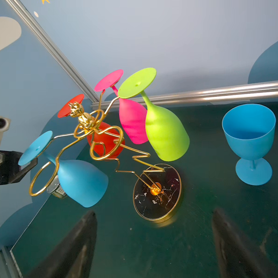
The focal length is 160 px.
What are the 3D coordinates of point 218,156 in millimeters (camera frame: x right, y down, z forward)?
(228, 46, 433)

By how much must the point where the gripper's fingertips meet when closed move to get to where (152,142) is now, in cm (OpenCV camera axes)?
(2.4, -3.8, 22.4)

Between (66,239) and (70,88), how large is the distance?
900 mm

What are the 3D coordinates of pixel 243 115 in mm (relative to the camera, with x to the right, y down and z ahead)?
(215, -47, 303)

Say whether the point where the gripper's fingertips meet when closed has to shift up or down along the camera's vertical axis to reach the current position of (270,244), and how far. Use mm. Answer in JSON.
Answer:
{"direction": "down", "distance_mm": 139}

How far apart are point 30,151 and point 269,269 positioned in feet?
1.214

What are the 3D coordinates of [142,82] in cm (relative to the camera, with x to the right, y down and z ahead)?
(0.7, -9.0, 25.9)

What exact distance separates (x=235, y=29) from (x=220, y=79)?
0.149 metres

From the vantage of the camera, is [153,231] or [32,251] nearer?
[153,231]

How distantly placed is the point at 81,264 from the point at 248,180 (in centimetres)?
39.9

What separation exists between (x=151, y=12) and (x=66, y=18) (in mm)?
370

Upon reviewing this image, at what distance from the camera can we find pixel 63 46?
2.413ft

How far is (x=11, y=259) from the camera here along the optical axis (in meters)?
0.656

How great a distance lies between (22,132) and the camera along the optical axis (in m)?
0.733

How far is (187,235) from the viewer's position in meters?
0.369

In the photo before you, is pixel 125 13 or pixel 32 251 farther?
pixel 32 251

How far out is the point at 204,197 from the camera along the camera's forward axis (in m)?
0.395

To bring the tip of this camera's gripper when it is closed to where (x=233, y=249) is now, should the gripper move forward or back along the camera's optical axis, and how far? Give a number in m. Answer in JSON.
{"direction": "back", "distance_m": 0.025}

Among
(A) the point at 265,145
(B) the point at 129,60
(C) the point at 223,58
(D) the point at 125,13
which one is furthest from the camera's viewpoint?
(B) the point at 129,60

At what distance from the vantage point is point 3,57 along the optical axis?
660 mm

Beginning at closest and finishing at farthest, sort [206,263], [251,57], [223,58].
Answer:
1. [206,263]
2. [251,57]
3. [223,58]

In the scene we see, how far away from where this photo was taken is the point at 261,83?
398 mm

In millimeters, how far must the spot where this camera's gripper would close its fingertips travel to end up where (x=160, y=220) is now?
356

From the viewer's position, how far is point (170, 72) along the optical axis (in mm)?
554

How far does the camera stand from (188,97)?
0.546m

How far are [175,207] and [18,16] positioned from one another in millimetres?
934
